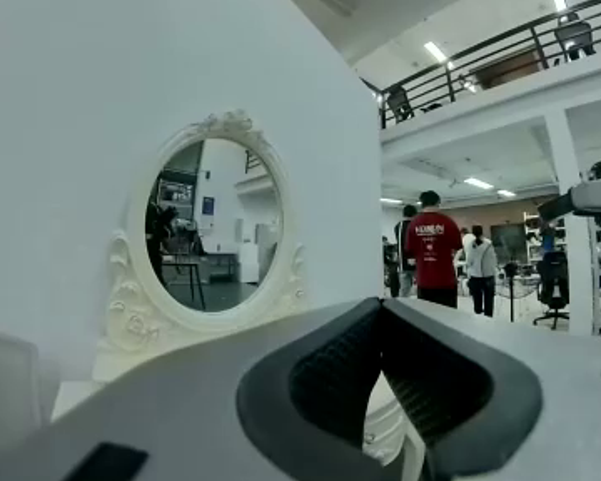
**Question:** Estimate the distance between the camera and point column 329, row 226.
**Answer:** 1.10 m.

**Question:** Estimate the distance between the camera and point column 408, row 197.
**Answer:** 4.54 m.

**Question:** Estimate the distance between the camera and point column 444, row 112.
**Answer:** 2.58 m.

**Question:** Estimate the distance between the camera and point column 334, row 326.
**Answer:** 0.09 m.

